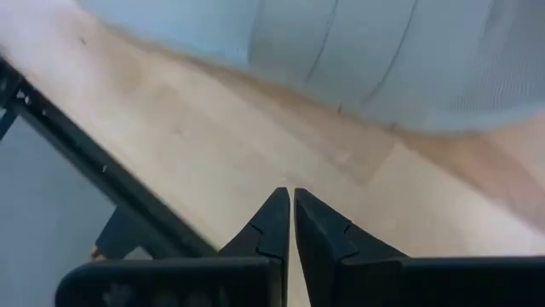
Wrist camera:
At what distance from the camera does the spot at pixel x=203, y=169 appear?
roughly 0.147 m
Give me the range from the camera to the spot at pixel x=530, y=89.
roughly 0.117 m
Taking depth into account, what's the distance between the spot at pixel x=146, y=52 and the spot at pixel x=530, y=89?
roughly 0.192 m
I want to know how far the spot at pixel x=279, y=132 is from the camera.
roughly 0.141 m
